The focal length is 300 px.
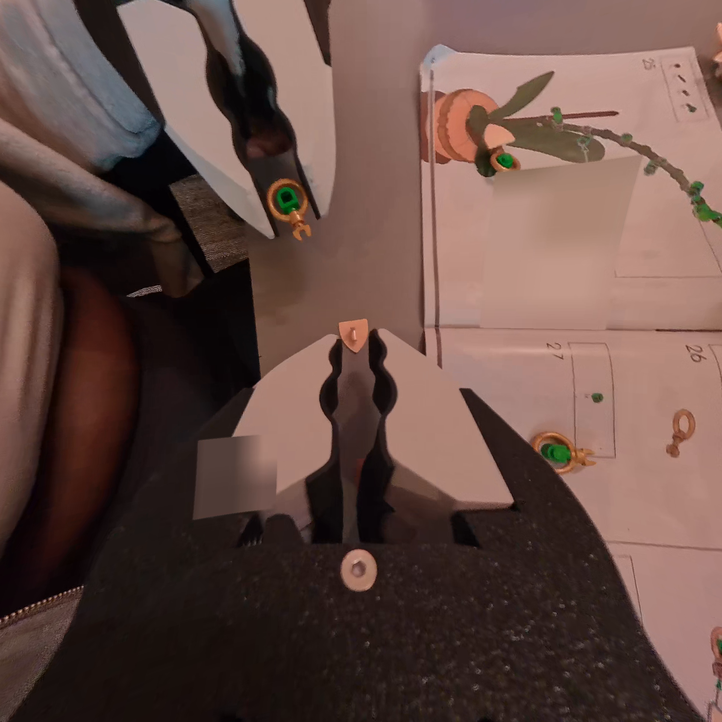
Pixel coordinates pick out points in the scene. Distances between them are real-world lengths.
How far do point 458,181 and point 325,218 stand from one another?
8.5 cm

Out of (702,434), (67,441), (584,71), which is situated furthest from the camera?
(584,71)

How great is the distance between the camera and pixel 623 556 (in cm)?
13.0

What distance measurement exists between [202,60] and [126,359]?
185mm

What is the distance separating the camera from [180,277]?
33.4cm

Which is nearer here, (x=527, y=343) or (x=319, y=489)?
(x=319, y=489)

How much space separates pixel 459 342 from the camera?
0.519 ft

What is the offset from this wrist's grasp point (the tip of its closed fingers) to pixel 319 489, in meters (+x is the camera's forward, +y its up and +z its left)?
(-0.073, -0.040, 0.008)

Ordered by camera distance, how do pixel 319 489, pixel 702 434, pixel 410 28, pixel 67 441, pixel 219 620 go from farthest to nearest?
pixel 410 28 → pixel 67 441 → pixel 702 434 → pixel 319 489 → pixel 219 620

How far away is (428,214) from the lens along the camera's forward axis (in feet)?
0.60

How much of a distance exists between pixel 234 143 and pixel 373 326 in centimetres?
10.2

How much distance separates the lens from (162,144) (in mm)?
248

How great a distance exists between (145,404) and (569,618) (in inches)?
10.05

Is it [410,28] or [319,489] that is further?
[410,28]

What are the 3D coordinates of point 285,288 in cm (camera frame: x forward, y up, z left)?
(17.9, 4.3, 4.4)

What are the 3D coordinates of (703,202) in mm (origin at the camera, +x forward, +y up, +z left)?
(170, 89, -192)

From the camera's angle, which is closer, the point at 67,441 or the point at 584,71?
the point at 67,441

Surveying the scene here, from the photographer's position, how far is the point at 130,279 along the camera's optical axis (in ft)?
1.15

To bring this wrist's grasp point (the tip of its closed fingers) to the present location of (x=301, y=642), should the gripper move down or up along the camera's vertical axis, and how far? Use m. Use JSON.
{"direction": "down", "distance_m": 0.049}

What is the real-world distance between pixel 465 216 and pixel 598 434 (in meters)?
0.14

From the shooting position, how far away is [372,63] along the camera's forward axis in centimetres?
22.1

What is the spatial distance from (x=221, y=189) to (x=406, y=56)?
196 mm

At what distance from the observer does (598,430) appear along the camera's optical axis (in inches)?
5.61

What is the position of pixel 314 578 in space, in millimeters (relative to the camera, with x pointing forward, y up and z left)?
(48, -35, 7)

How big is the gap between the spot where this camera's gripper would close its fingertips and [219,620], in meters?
0.11

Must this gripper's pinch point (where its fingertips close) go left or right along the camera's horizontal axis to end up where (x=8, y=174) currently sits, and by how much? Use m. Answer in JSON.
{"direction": "left", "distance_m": 0.236}

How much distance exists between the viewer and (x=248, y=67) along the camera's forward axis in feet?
0.48
